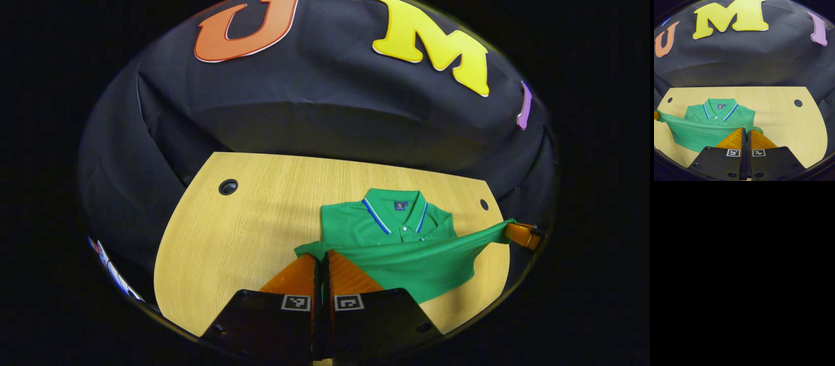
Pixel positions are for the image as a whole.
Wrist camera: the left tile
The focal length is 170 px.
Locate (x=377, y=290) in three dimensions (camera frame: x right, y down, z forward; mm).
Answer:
(32, 69, 74)

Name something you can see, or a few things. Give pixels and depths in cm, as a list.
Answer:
- green polo shirt (396, 228): 29.7 cm
- light wooden table (244, 228): 28.9 cm

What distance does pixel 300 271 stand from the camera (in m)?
0.104

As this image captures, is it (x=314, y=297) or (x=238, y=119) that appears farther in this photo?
(x=238, y=119)

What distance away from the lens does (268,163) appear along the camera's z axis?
41.6 cm

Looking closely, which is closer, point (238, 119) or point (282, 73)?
point (282, 73)

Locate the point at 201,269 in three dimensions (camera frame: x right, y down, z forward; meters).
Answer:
(-0.239, 0.183, 0.208)

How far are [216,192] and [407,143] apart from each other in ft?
1.647

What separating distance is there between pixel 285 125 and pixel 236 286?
0.400 metres

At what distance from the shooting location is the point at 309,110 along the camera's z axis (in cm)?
31.7

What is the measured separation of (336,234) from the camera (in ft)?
0.947

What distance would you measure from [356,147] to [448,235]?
0.341m

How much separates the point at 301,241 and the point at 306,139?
0.898 ft

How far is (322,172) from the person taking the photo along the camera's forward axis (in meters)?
0.406

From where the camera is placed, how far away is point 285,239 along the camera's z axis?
282mm

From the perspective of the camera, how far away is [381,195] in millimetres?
351

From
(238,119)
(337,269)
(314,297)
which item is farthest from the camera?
(238,119)

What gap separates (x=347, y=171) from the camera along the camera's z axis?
414 millimetres
